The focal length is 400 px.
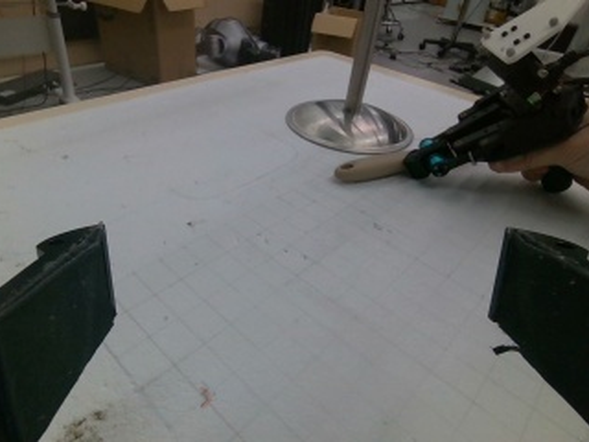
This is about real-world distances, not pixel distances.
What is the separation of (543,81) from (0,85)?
2.352 m

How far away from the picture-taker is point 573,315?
75 millimetres

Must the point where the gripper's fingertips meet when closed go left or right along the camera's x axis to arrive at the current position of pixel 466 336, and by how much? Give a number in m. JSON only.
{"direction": "right", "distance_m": 0.103}

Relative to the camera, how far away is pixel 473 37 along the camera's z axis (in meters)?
3.717

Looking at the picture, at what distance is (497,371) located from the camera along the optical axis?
0.231m

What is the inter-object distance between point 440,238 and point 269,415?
201 millimetres

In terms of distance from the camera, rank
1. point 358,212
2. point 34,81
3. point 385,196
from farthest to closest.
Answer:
point 34,81
point 385,196
point 358,212

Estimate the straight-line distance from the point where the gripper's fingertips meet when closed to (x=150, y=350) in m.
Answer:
0.137

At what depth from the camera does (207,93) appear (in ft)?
1.709

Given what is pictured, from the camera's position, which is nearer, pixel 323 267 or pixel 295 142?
pixel 323 267

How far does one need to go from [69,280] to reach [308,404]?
0.521 ft

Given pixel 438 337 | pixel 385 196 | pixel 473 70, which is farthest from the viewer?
pixel 473 70

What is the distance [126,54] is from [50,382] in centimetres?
254.6

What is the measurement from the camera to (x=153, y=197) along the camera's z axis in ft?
1.044

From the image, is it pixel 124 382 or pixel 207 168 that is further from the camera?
pixel 207 168

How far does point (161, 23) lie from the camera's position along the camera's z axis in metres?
2.015

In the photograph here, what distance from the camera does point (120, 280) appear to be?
0.243 meters

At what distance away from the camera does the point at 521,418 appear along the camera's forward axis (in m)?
0.210

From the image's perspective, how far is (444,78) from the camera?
3058 millimetres

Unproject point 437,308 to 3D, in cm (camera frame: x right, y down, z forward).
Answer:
(9.0, 5.6, 26.3)

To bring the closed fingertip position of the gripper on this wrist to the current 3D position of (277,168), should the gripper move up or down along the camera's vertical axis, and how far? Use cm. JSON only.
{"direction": "up", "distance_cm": 5.7}

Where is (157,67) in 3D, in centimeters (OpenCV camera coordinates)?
(-75.4, -84.3, 213.1)

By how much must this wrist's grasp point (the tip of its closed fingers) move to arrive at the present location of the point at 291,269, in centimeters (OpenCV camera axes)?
(-0.3, 2.6, 15.9)

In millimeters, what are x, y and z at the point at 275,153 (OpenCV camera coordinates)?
(-20, -68, 404)

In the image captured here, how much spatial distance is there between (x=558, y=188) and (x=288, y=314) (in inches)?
11.97

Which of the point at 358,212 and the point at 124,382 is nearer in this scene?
the point at 124,382

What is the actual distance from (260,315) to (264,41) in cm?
269.7
